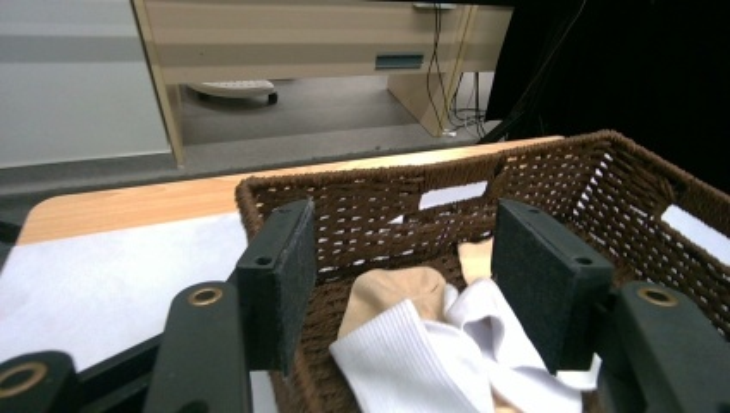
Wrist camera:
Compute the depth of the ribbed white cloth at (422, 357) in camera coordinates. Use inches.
Approximately 9.4 inches
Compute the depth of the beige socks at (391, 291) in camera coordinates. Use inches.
Approximately 12.2 inches
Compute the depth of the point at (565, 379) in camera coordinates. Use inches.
Approximately 10.3 inches
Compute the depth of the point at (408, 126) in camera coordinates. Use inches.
Approximately 74.2 inches
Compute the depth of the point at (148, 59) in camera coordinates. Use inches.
Approximately 46.1 inches
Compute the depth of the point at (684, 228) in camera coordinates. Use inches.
Approximately 13.3 inches
